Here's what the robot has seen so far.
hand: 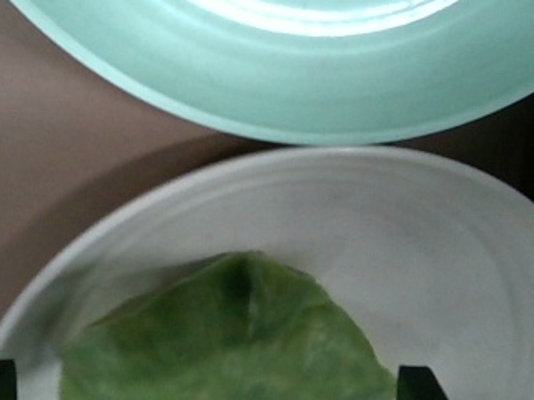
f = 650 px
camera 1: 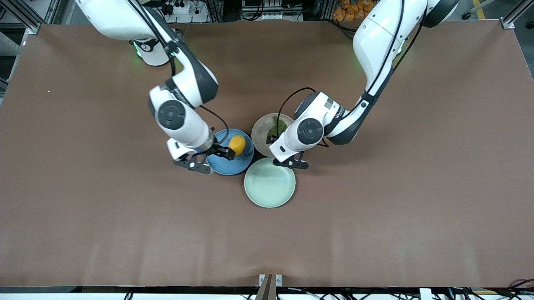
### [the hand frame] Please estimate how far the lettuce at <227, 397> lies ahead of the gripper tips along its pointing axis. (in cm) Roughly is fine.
3

